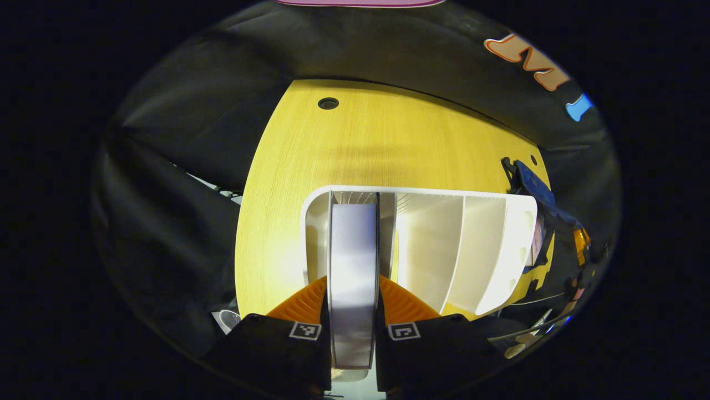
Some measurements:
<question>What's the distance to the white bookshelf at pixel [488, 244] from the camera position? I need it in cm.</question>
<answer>20.9 centimetres</answer>
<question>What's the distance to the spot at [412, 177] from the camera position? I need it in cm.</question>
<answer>38.2 centimetres</answer>
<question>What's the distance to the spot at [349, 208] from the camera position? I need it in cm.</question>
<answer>13.2 centimetres</answer>
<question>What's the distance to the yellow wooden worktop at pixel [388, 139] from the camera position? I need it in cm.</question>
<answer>39.8 centimetres</answer>
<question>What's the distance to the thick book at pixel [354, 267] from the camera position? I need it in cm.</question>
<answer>11.7 centimetres</answer>
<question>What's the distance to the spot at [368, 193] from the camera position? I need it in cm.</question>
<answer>15.6 centimetres</answer>
